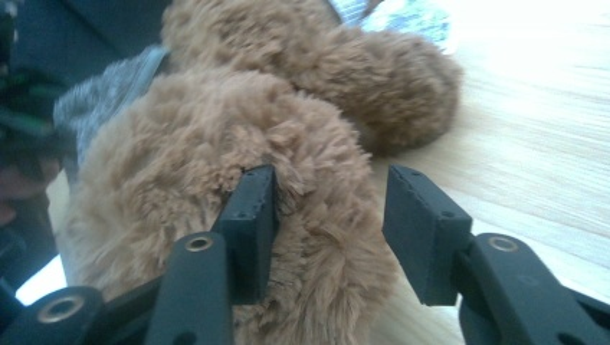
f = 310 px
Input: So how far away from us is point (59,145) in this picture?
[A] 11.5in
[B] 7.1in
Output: B
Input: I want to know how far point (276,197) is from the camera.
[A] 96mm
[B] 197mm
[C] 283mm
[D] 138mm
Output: A
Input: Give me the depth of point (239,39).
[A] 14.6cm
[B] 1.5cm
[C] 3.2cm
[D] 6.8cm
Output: A
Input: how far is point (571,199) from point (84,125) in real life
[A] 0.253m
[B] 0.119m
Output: A
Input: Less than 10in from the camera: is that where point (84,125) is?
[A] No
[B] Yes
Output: B
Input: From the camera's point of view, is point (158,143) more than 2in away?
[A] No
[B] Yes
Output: B
